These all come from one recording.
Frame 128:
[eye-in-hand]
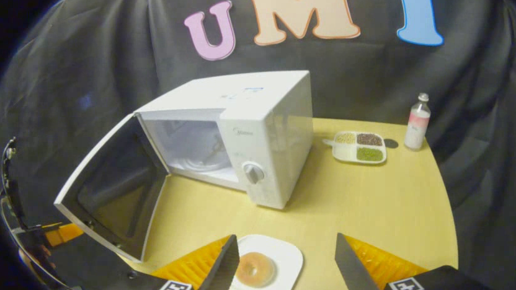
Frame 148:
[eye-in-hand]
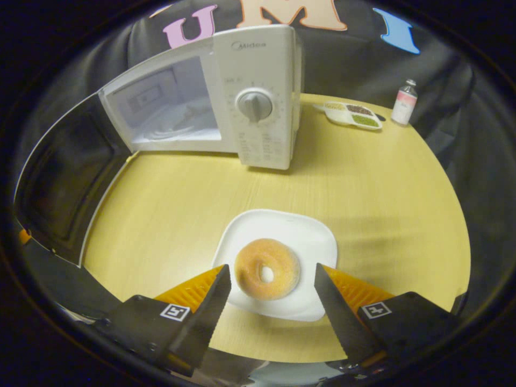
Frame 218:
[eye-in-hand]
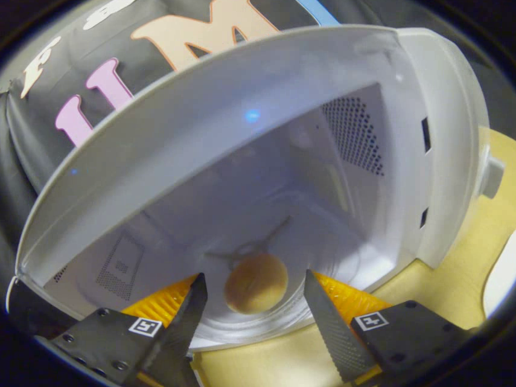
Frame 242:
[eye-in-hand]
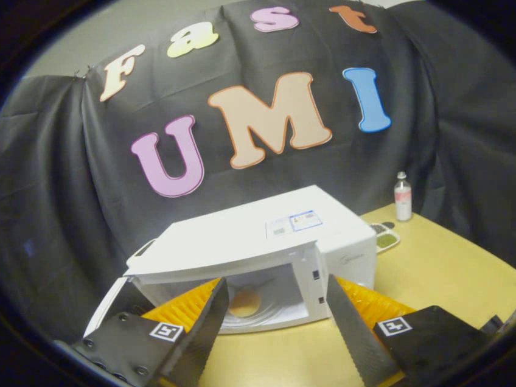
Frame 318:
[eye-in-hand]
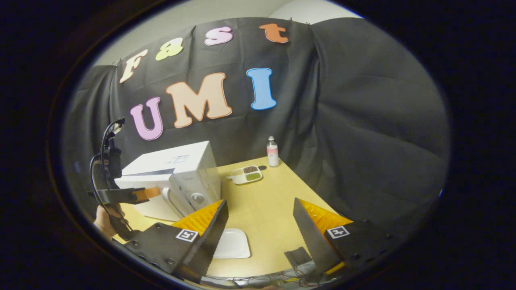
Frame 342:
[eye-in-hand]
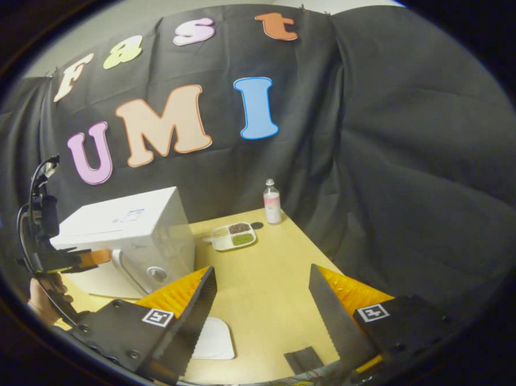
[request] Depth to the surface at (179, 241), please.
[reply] In this image, the depth of the surface at (179, 241) is roughly 17 inches.
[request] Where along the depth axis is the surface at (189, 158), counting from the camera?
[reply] The distance from the camera to the surface at (189, 158) is 27 inches.
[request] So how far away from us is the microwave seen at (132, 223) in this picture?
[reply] The z-distance from the camera to the microwave seen at (132, 223) is 12 inches.
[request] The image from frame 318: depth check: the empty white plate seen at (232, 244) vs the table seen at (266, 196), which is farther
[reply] Comparing the empty white plate seen at (232, 244) with the table seen at (266, 196), the object at greater depth is the table.
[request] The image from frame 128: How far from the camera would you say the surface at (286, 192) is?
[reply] The surface at (286, 192) sits 16 inches from the camera.
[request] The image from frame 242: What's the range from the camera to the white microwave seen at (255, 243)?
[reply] Along the camera's viewing axis, the white microwave seen at (255, 243) is 11 inches out.
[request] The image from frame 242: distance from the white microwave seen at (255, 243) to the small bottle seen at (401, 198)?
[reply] The distance of the white microwave seen at (255, 243) from the small bottle seen at (401, 198) is about 22 inches.
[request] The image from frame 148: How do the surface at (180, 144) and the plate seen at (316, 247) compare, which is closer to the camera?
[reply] Between the plate seen at (316, 247) and the surface at (180, 144), the nearer to the camera turns out to be the plate seen at (316, 247).
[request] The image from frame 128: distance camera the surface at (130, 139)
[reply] The camera sees the surface at (130, 139) at a depth of 18 inches.
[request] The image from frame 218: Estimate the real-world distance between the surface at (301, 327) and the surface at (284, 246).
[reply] The distance separating the surface at (301, 327) and the surface at (284, 246) is roughly 5 inches.
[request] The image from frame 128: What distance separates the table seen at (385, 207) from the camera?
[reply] The estimated depth of the table seen at (385, 207) from the camera is 13 inches.
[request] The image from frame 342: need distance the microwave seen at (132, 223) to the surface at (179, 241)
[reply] The real-world distance between the microwave seen at (132, 223) and the surface at (179, 241) is approximately 6 inches.
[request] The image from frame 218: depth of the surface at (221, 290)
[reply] The camera is separated from the surface at (221, 290) by 8 inches.
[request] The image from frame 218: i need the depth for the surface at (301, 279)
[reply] The surface at (301, 279) lies at roughly 7 inches from the camera.
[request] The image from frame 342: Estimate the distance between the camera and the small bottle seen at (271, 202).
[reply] The distance between the lens and the small bottle seen at (271, 202) is 26 inches.
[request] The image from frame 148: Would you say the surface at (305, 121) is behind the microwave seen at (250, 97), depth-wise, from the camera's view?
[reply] yes
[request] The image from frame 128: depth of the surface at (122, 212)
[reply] As far as I can tell, the surface at (122, 212) is 14 inches from the camera.
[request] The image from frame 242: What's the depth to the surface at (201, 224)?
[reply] The range from the camera to the surface at (201, 224) is 16 inches.
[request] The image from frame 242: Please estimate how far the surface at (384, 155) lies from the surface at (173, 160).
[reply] The straight-line distance between the surface at (384, 155) and the surface at (173, 160) is 32 inches.
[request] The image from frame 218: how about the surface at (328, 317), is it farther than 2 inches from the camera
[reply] yes
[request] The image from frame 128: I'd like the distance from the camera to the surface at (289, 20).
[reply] The camera's distance to the surface at (289, 20) comes out to 21 inches.
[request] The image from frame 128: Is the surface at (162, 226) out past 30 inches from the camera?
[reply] no
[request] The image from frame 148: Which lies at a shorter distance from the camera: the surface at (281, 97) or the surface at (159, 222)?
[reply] Of the surface at (281, 97) and the surface at (159, 222), the one in front from the camera's view is the surface at (281, 97).
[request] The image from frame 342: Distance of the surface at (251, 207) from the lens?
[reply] The surface at (251, 207) sits 33 inches from the camera.
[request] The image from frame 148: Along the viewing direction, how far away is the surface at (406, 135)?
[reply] From where the picture was taken, the surface at (406, 135) is about 12 inches away.
